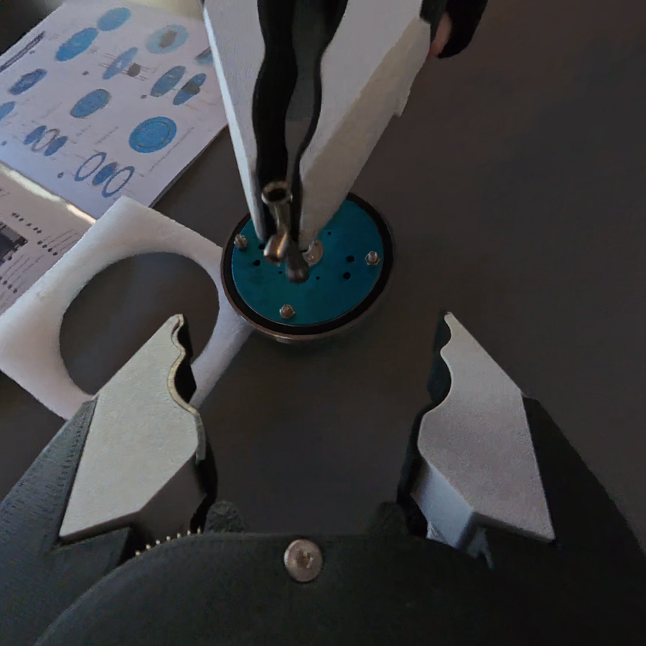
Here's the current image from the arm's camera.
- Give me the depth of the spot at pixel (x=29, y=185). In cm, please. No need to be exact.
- Approximately 25 centimetres
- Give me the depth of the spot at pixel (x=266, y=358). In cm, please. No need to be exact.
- Approximately 18 centimetres
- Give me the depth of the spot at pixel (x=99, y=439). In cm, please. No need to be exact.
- Approximately 7 centimetres
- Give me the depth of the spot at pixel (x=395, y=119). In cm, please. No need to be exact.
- Approximately 23 centimetres
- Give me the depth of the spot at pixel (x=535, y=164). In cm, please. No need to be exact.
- Approximately 21 centimetres
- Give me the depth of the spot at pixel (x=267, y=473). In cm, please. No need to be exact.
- Approximately 16 centimetres
